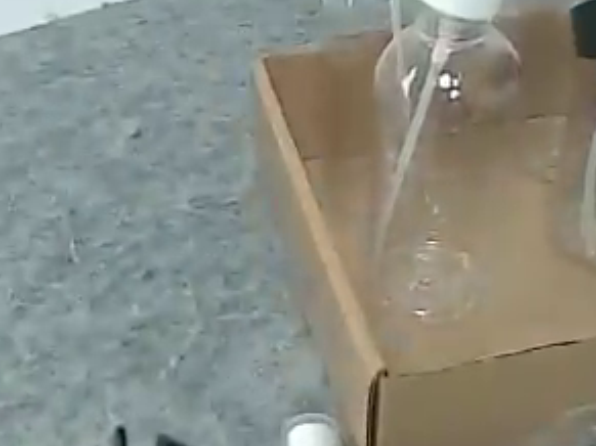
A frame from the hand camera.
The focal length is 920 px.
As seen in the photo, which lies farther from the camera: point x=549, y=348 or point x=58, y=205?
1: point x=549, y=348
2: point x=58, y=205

2

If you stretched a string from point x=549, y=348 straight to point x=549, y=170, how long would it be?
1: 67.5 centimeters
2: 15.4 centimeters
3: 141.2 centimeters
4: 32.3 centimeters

2

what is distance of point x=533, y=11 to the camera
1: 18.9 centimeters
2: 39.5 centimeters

2

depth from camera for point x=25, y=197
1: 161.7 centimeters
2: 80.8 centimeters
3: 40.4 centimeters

3

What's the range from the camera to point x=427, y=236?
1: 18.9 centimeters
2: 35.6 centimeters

2

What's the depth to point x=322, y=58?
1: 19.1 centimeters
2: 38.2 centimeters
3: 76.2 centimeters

2

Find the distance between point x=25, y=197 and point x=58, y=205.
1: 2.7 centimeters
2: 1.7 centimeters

2

